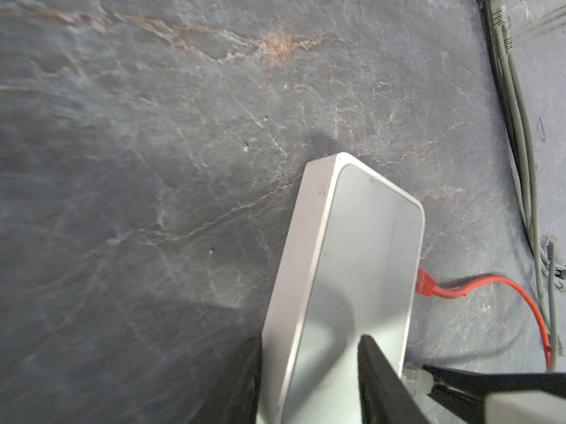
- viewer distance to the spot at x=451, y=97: 0.19 meters.
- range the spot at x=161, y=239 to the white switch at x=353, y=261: 0.07 meters.
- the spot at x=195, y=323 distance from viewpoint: 0.09 meters.
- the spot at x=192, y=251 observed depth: 0.09 meters.
